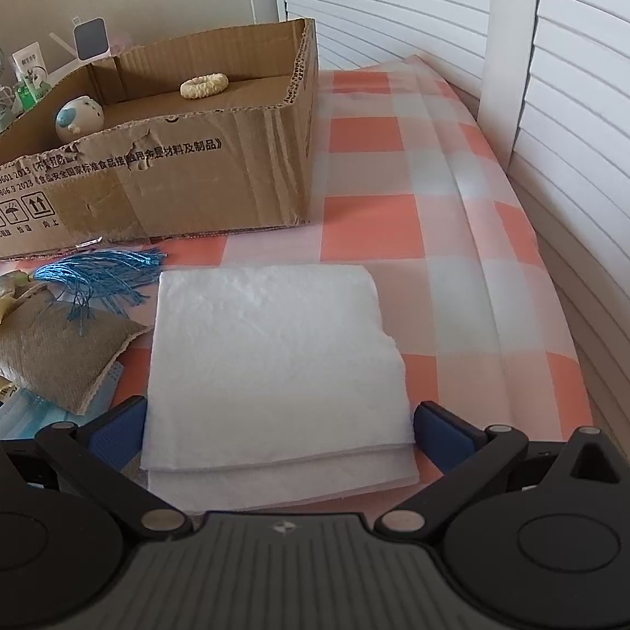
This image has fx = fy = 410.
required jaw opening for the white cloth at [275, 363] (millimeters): 92
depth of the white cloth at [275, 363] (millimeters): 146
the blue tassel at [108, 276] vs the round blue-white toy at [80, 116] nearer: blue tassel
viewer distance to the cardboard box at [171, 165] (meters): 0.197
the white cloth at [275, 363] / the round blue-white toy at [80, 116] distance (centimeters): 29.5
